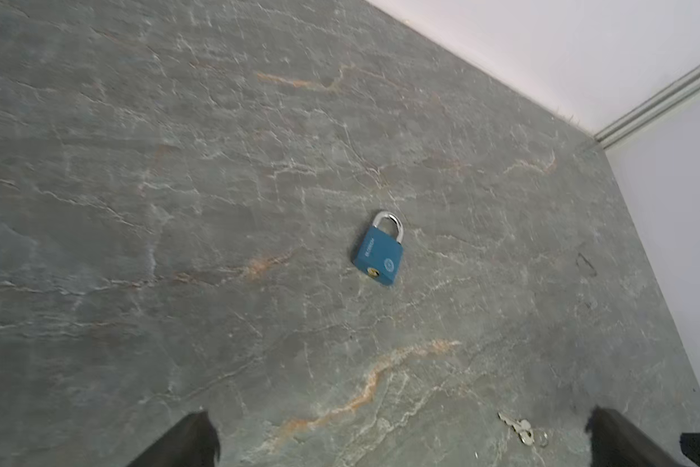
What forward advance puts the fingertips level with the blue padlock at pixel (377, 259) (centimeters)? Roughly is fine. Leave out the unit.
20
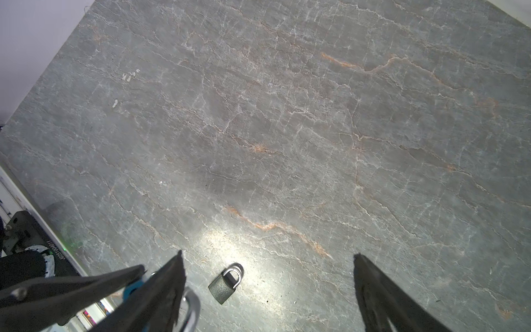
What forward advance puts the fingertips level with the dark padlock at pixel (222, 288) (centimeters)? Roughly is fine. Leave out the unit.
10
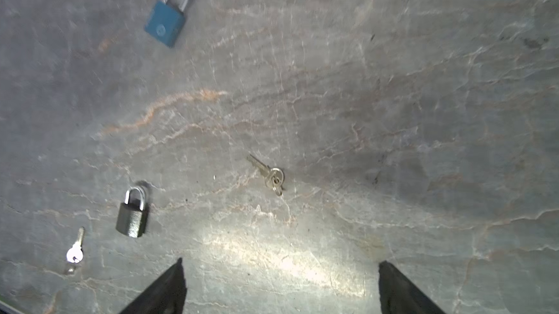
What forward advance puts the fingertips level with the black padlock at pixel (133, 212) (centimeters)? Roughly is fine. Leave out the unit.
12
